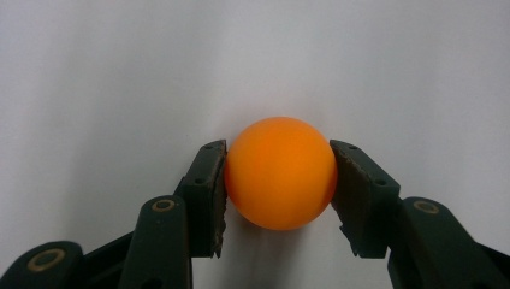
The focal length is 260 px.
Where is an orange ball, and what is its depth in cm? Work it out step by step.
Position in the image: (280, 165)
Edges: (280, 117), (280, 229)
Apparent size = 229 − 117 = 112 px
Real size ≈ 3.3 cm
Depth = focal length × real size / apparent size = 260 × 3.3 / 112 = 7.7 cm
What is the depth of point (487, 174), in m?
0.13
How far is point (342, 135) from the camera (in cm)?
12.4
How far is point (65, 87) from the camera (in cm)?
11.9
